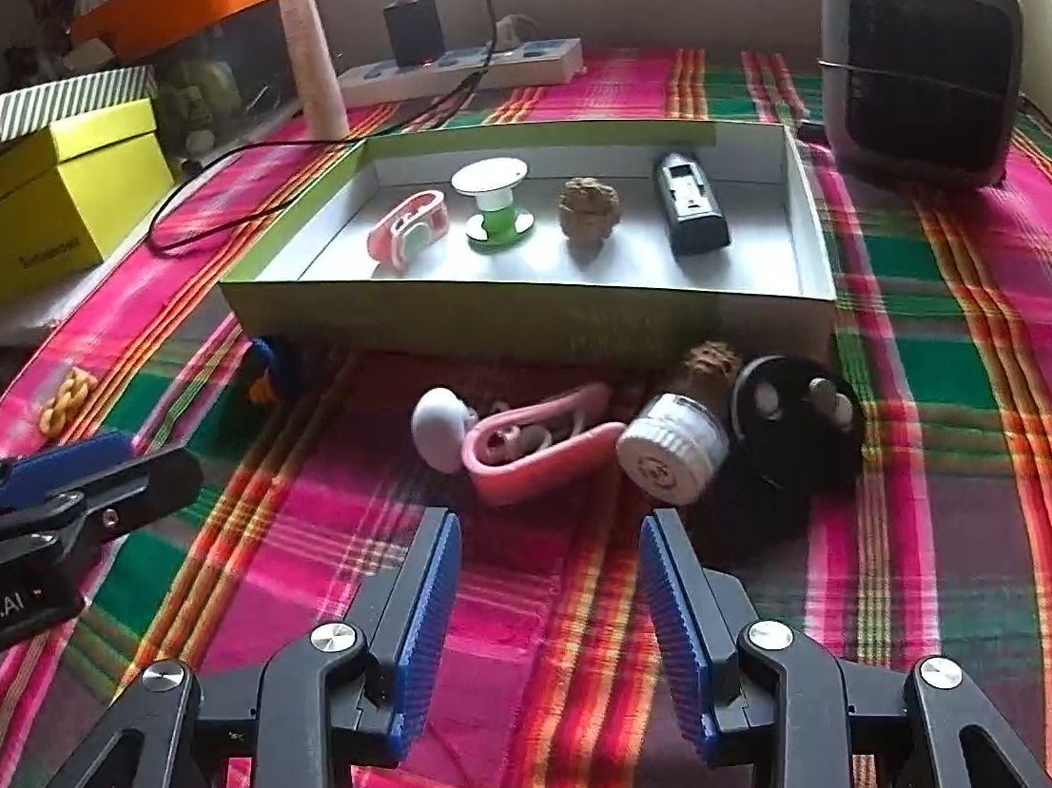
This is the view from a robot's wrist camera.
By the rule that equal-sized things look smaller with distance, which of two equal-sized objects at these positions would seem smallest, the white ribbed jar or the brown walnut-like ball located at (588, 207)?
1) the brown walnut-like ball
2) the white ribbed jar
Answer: 1
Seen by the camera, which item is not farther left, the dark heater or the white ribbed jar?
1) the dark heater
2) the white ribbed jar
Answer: 1
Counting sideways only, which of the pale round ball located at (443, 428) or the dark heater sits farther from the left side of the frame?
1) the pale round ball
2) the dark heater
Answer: 2
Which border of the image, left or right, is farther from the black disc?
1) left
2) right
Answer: 1
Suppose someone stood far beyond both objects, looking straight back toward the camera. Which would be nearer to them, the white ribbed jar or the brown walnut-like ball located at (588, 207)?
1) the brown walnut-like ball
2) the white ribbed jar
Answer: 1
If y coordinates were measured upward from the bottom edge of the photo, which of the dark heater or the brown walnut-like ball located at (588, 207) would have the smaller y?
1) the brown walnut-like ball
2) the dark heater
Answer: 1
